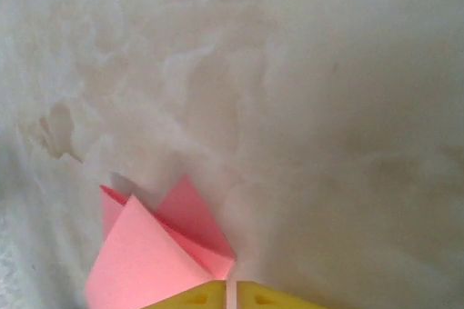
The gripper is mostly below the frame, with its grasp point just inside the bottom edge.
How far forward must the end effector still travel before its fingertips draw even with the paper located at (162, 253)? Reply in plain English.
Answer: The paper located at (162, 253) is 29 millimetres ahead.
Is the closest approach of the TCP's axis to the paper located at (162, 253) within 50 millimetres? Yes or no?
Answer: Yes
